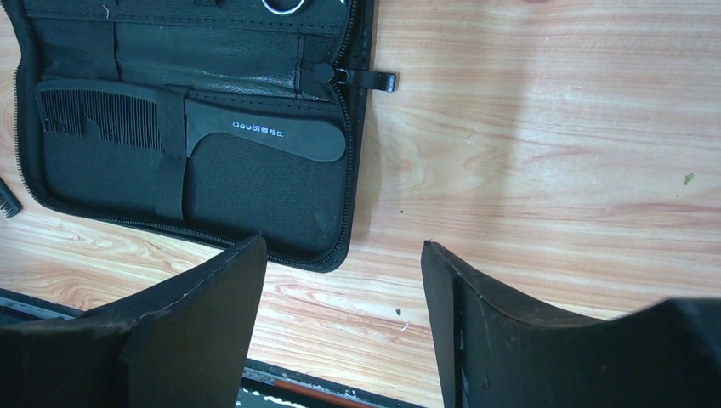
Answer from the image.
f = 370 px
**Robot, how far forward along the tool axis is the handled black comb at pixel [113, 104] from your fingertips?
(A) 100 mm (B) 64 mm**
(A)

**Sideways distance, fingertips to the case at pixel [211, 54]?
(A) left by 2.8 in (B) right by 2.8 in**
(A)

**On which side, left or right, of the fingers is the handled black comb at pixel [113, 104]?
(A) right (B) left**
(B)

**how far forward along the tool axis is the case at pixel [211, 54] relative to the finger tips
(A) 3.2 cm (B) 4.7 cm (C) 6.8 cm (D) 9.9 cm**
(D)

